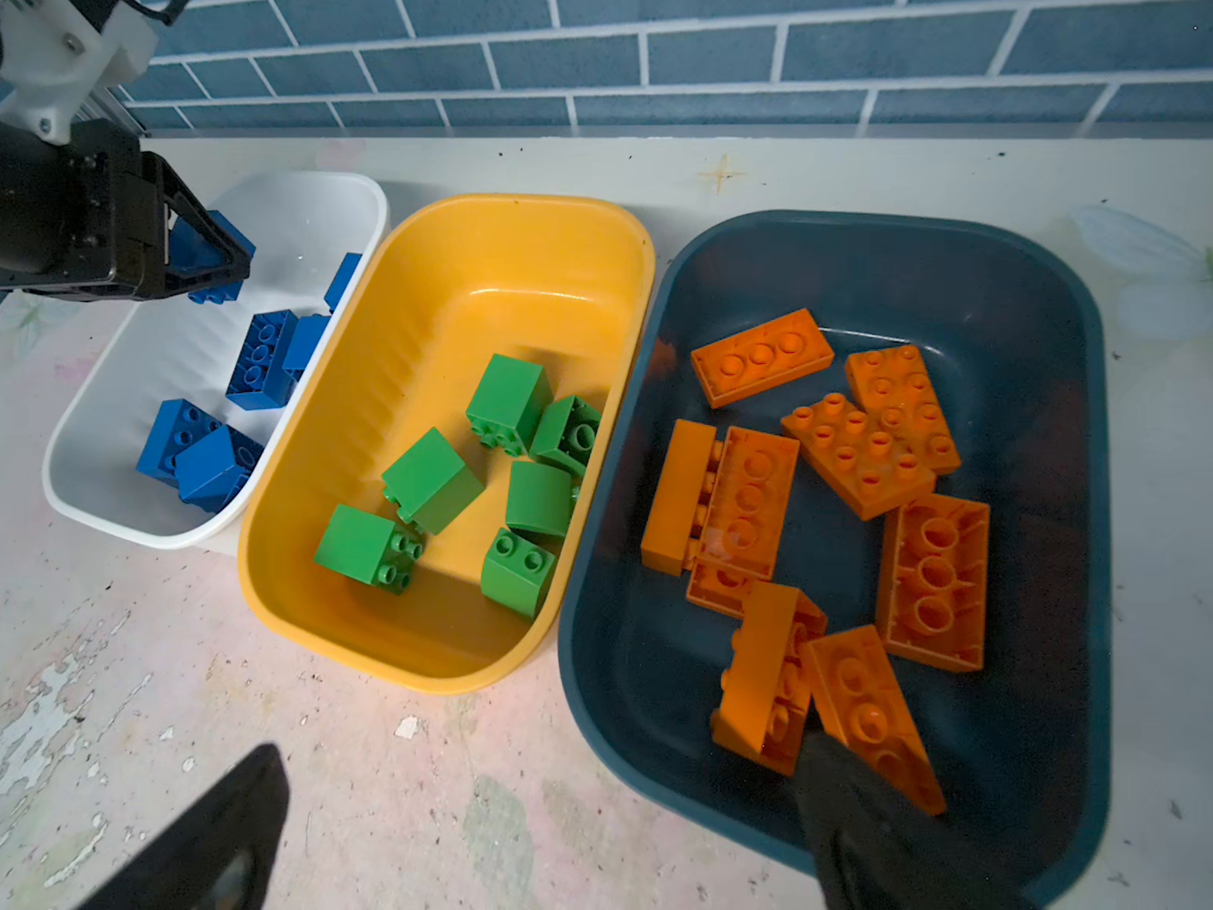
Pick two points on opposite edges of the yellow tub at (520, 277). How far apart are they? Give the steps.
True size: about 24.5 cm
Edge pixels: (370, 673), (512, 196)
Apparent size = sqrt((512 - 370)^2 + (673 - 196)^2) = 498 px
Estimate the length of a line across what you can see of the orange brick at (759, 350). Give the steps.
True size: about 3.5 cm
Edge pixels: (751, 328), (773, 387)
Apparent size = sqrt((773 - 751)^2 + (387 - 328)^2) = 63 px
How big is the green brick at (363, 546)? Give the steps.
True size: about 4.9 cm
Edge pixels: (325, 532), (413, 565)
Apparent size = sqrt((413 - 325)^2 + (565 - 532)^2) = 94 px
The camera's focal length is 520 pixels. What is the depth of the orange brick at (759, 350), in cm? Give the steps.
Depth = focal length * true size / apparent size = 520 * 3.5 / 63 = 28.9 cm
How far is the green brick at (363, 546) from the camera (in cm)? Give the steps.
Depth = focal length * true size / apparent size = 520 * 4.9 / 94 = 27.1 cm
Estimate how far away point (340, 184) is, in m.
0.351
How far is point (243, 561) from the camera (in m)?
0.245
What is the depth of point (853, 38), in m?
0.328
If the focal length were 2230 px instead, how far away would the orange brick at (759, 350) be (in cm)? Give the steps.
Depth = focal length * true size / apparent size = 2230 * 3.5 / 63 = 123.9 cm
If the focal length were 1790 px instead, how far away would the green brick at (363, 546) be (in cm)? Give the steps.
Depth = focal length * true size / apparent size = 1790 * 4.9 / 94 = 93.3 cm
